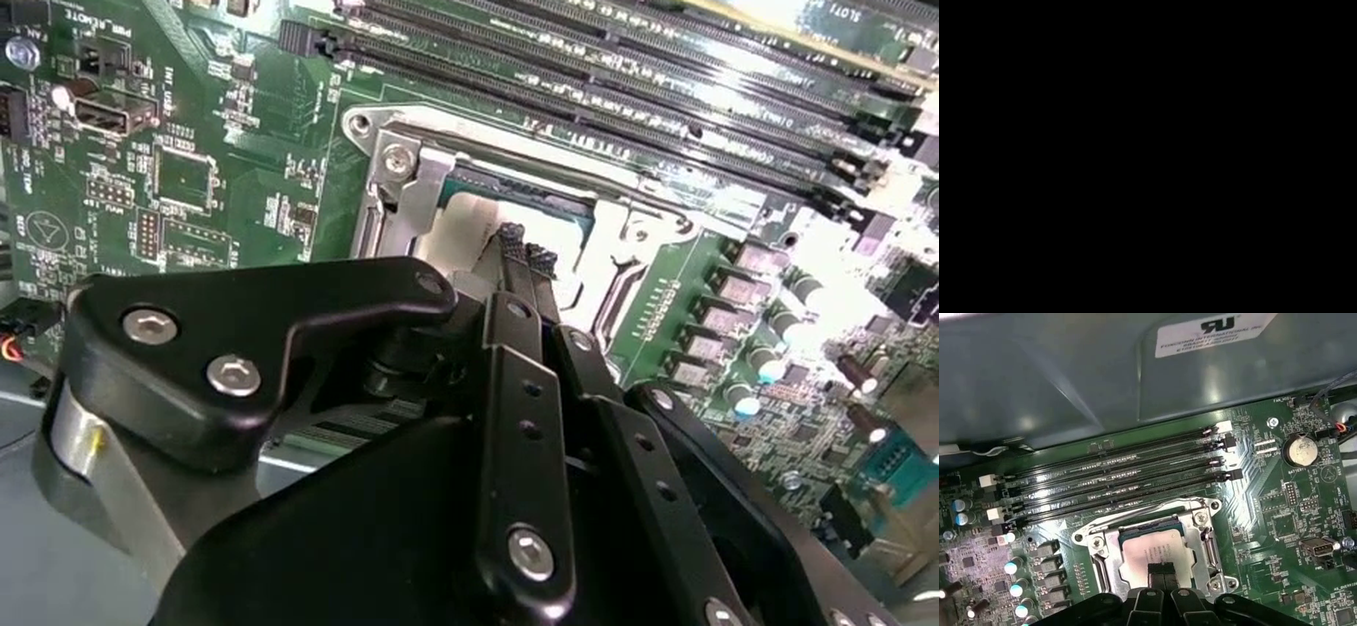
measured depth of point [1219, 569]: 17.2 cm
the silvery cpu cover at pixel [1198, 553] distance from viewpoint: 16.9 cm
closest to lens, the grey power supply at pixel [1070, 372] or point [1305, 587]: The grey power supply at pixel [1070, 372]
